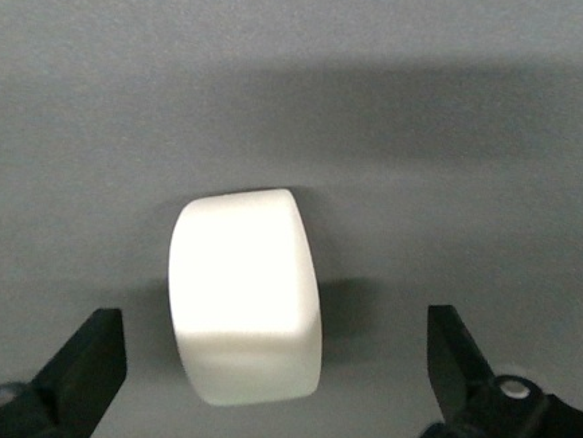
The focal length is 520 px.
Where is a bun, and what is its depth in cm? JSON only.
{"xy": [246, 315], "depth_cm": 13.4}
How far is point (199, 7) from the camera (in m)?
0.14
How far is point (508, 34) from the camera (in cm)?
14.7
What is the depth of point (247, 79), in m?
0.15
